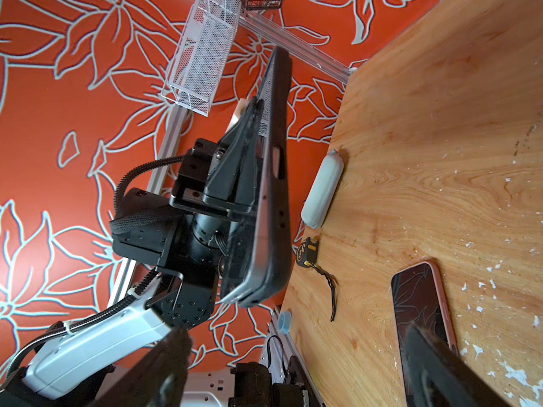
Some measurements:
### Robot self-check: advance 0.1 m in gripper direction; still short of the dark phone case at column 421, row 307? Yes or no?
yes

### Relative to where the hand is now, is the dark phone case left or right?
right

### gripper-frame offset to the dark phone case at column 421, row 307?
right by 0.145 m, then down by 0.158 m, then forward by 0.149 m

